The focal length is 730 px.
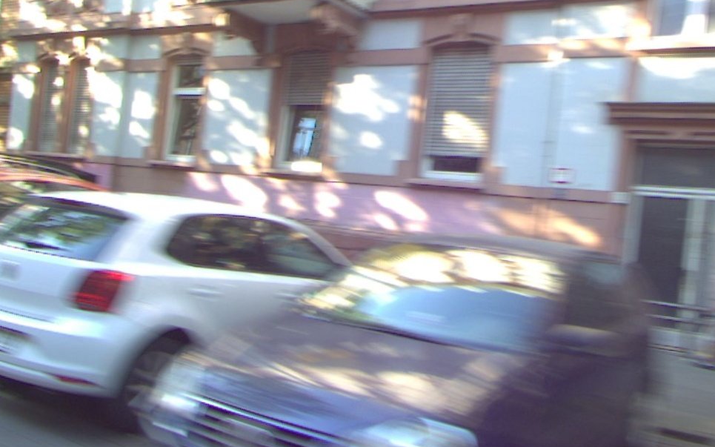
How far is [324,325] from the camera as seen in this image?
3.66 meters

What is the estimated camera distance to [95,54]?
1721 centimetres

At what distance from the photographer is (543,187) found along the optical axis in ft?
34.5

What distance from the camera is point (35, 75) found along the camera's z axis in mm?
18576

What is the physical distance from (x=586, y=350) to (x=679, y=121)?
695 cm

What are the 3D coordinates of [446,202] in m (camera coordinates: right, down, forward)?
(1.44, -0.32, 11.62)

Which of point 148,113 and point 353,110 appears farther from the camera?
point 148,113

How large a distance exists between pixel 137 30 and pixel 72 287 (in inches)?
512

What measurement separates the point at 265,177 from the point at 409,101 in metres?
3.34

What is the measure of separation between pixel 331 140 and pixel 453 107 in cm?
241

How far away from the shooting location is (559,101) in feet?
34.2

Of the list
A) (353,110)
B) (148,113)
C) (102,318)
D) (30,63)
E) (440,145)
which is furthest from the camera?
(30,63)

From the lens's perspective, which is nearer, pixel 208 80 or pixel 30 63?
pixel 208 80

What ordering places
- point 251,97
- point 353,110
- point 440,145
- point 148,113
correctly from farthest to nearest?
point 148,113 → point 251,97 → point 353,110 → point 440,145

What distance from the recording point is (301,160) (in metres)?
16.0

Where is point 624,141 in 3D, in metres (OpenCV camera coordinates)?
(3.68, -1.09, 9.77)

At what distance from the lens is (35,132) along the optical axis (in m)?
18.6

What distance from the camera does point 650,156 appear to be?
32.2 feet

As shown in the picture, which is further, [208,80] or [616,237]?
[208,80]

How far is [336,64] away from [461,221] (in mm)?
3769

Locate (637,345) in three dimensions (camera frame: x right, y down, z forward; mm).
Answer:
(1798, 752, 4505)

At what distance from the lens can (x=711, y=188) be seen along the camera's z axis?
30.1 ft

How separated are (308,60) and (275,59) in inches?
25.7
